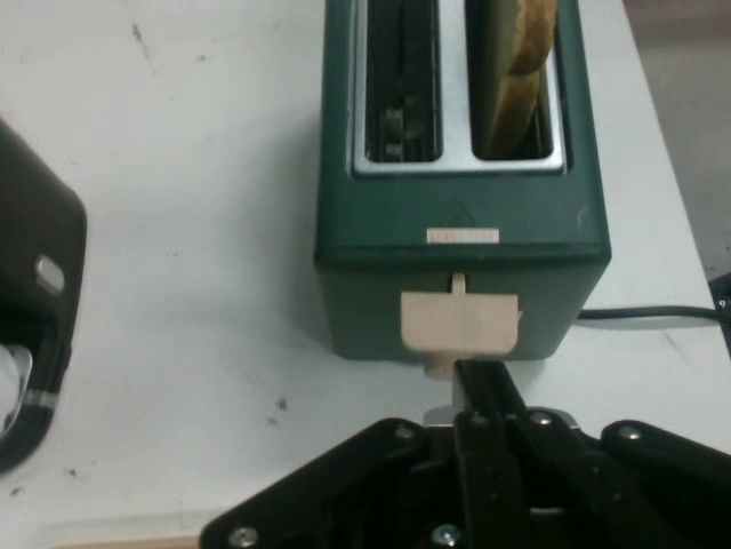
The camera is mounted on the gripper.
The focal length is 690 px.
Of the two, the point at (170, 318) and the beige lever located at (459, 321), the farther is the point at (170, 318).
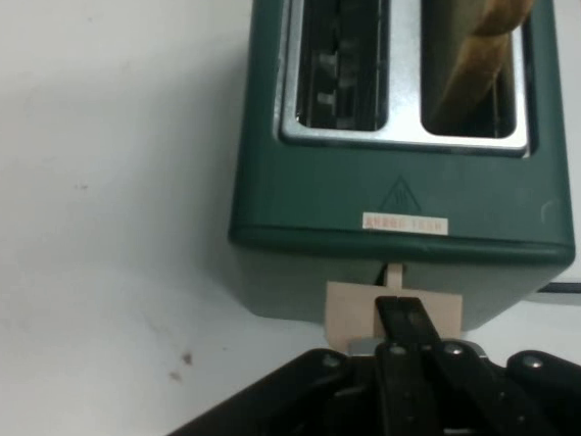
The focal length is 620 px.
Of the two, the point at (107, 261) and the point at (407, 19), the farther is the point at (107, 261).
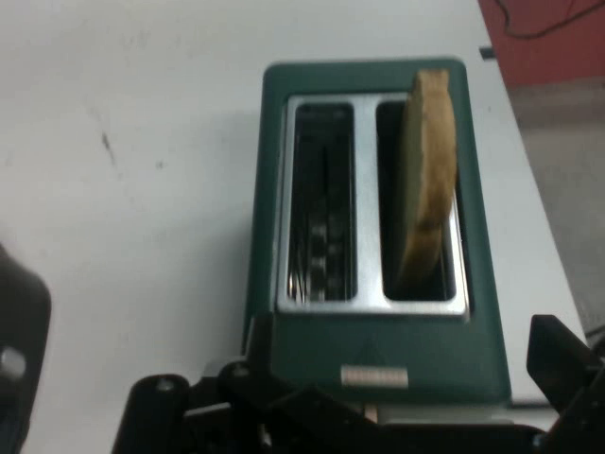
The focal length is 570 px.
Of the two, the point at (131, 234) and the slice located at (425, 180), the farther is the point at (131, 234).
